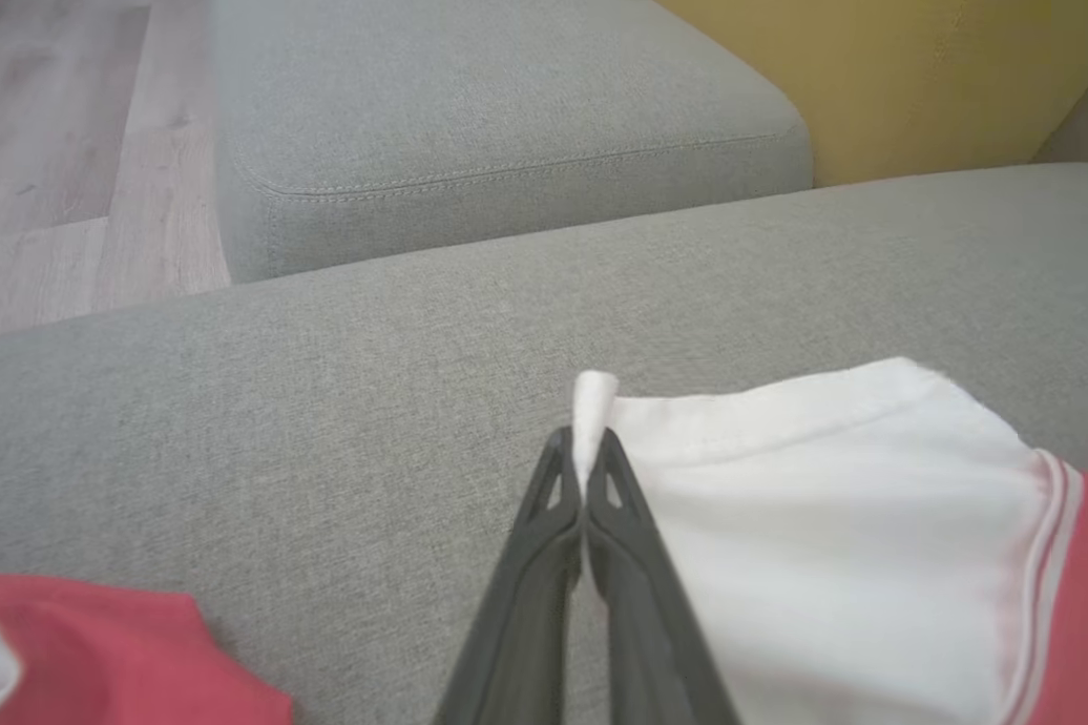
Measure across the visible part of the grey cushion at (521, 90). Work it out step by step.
Actual size ≈ 49.9 cm
Edges: (219, 141), (733, 56)
Size in the image = √((733 − 219)² + (141 − 56)²) = 521 px
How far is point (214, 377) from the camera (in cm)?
19.9
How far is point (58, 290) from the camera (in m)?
0.713
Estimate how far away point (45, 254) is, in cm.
75.3
